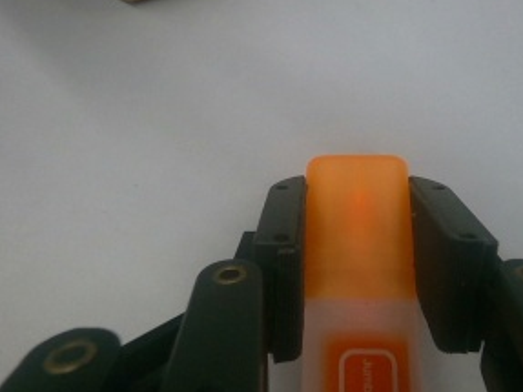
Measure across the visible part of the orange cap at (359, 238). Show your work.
True size ≈ 3.0 cm
Edge pixels: (359, 155), (359, 298)
Apparent size = 298 − 155 = 143 px
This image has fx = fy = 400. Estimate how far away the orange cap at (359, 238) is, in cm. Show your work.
Distance = focal length × true size ÷ apparent size = 400 × 3.0 ÷ 143 = 8.4 cm
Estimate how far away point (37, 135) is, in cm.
12.2
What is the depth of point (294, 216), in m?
0.075
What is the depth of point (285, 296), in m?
0.068
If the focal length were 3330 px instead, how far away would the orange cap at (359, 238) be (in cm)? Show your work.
Distance = focal length × true size ÷ apparent size = 3330 × 3.0 ÷ 143 = 69.9 cm
